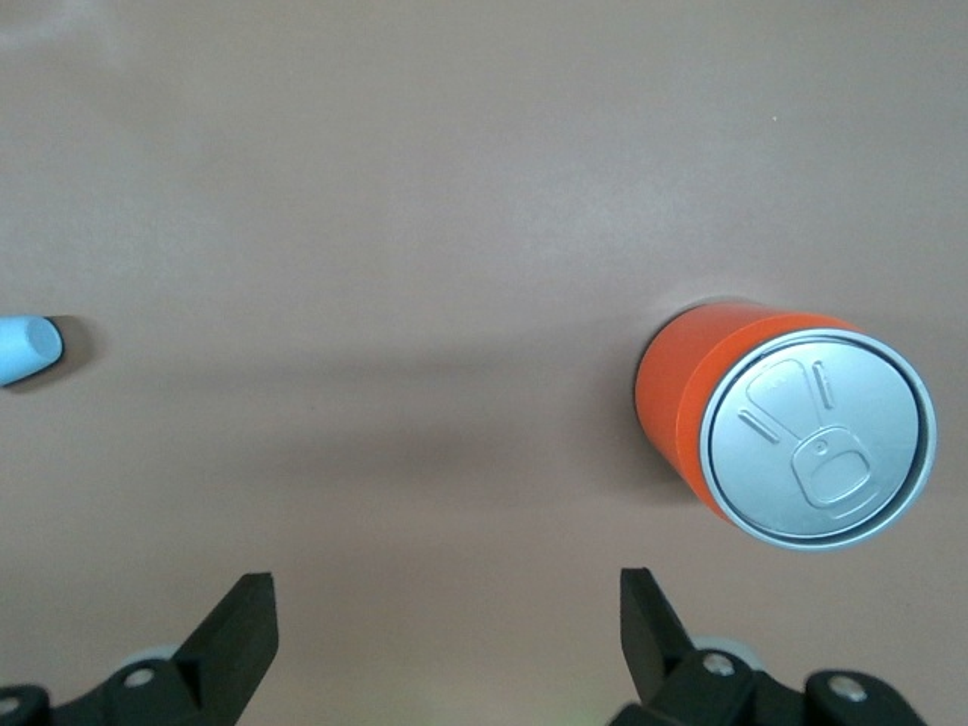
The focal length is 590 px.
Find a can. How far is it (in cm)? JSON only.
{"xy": [794, 422], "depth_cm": 41.5}
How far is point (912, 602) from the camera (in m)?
0.636
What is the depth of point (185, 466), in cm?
66.9
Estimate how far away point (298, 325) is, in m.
0.633
